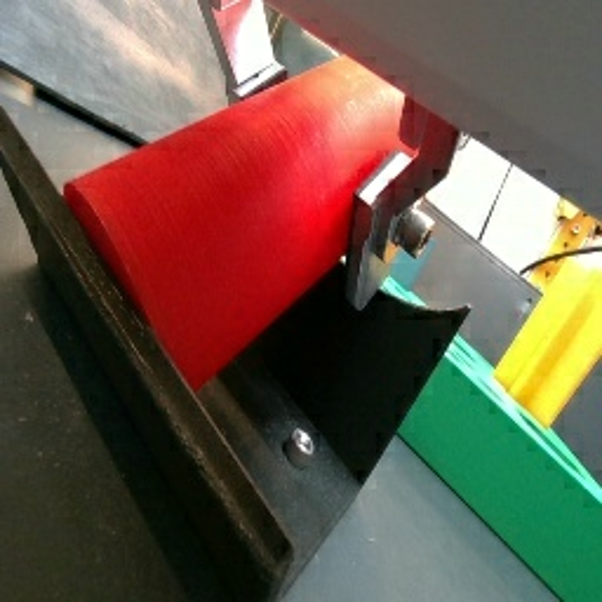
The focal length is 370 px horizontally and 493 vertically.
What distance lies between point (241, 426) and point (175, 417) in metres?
0.052

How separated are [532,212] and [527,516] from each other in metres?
0.683

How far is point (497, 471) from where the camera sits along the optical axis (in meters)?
0.221

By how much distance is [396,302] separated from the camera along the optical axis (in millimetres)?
144

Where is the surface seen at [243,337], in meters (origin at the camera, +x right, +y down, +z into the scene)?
(-0.014, 0.007, 0.100)

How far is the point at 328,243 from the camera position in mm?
110

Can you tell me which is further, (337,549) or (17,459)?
(337,549)

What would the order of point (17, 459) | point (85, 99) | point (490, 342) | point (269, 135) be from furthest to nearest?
point (490, 342), point (85, 99), point (269, 135), point (17, 459)

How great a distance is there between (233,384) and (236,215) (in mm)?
67

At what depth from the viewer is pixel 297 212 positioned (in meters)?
0.099

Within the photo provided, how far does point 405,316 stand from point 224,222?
0.083 metres

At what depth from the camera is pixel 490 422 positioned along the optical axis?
0.724ft

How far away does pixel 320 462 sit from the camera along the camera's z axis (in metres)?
0.143

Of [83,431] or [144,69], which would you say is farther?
[144,69]

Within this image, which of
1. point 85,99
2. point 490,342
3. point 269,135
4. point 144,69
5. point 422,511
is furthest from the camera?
point 490,342

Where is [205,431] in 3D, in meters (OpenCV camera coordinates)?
(-0.019, 0.021, 0.077)

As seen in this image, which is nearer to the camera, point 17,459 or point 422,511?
point 17,459

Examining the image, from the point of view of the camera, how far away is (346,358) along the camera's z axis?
153 millimetres

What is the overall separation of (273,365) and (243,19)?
10.4 centimetres

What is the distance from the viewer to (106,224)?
7.9cm

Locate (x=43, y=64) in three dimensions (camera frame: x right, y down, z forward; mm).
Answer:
(-177, -126, 257)

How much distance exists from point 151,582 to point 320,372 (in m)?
0.092

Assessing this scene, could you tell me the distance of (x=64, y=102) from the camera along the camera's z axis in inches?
10.70
